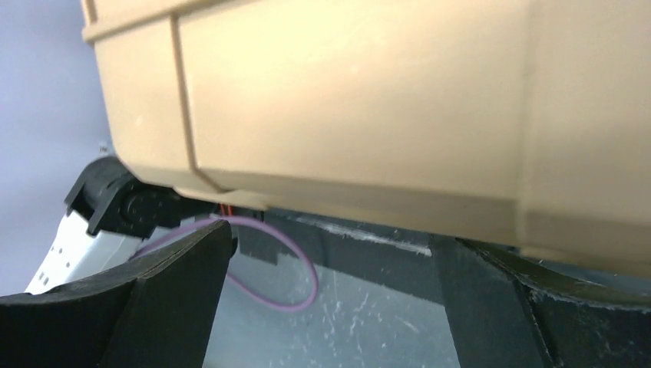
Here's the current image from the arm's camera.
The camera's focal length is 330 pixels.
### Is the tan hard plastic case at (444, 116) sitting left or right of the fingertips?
Right

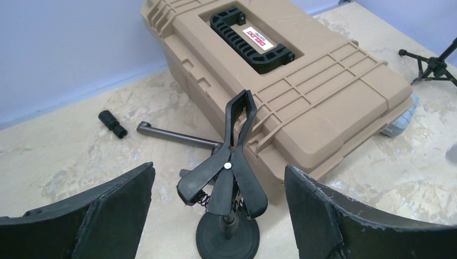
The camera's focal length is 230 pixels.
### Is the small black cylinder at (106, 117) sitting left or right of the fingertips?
Left

